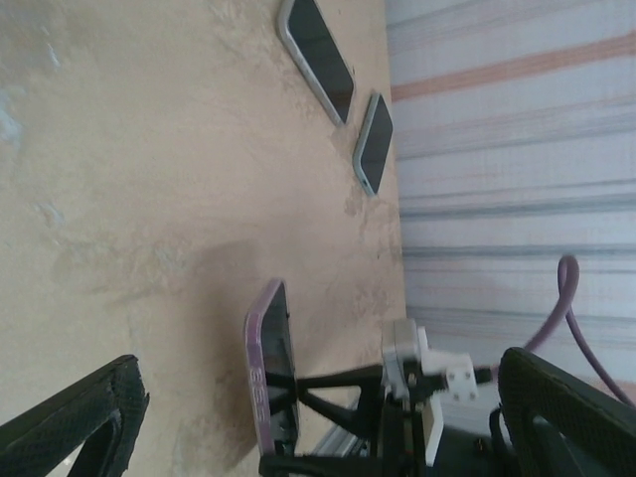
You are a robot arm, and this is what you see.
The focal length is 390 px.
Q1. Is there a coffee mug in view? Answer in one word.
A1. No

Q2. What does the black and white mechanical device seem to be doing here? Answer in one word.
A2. Grasping

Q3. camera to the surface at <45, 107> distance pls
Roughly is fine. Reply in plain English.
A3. The surface at <45, 107> sits 7 in from the camera.

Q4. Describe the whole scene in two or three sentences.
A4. Two dark-screened phones lie on a worn beige surface, while a third one with a purple-pink edge stands upright, held by a black and white mechanical gripper. A purple cable loops above the gripper, and striped pale fabric hangs along the right side. Dark fingers show at the lower edges of the view.

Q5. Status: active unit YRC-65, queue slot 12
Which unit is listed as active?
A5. The active unit is YRC-65.

